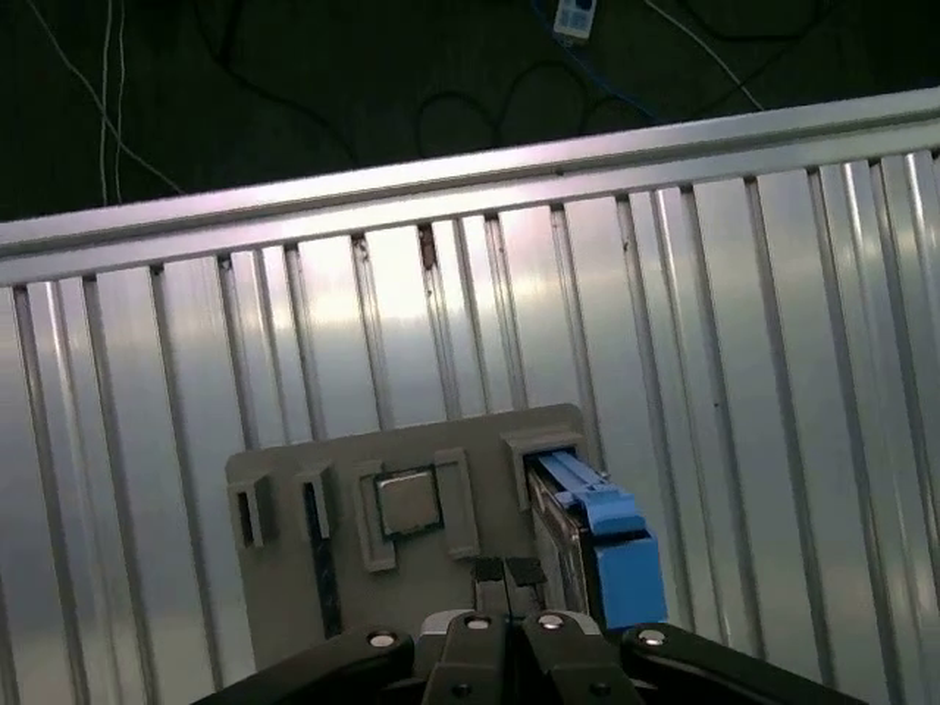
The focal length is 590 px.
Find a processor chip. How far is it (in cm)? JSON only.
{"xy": [409, 504], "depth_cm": 32.5}
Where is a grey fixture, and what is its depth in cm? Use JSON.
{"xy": [281, 619], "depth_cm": 33.2}
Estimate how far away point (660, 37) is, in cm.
121.0
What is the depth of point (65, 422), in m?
0.34
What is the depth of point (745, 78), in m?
1.22
